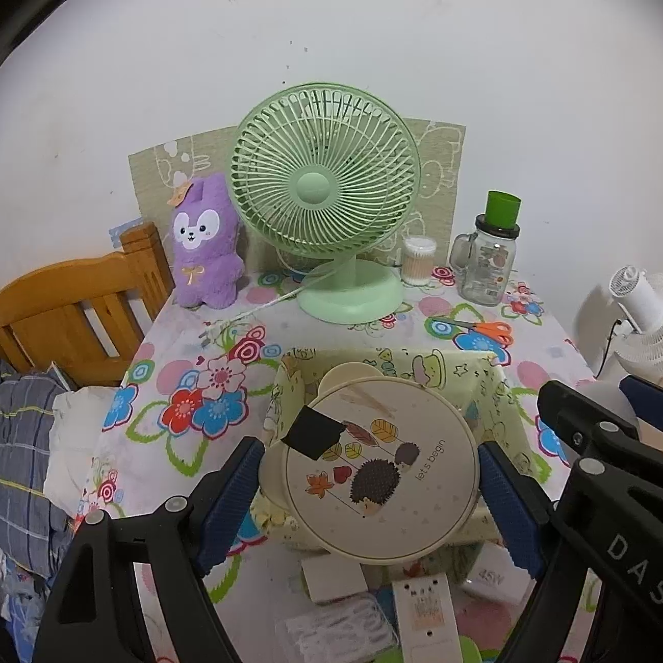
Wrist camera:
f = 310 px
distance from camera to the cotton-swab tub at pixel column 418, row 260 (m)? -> 0.500 m
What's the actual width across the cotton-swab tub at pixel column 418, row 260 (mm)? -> 55 mm
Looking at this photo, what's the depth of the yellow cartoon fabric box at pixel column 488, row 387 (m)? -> 0.271 m
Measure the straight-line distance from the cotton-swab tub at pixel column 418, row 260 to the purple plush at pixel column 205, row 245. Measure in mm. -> 346 mm
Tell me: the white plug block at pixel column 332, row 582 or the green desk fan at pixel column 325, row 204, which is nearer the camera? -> the white plug block
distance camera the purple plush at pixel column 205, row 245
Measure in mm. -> 417 mm
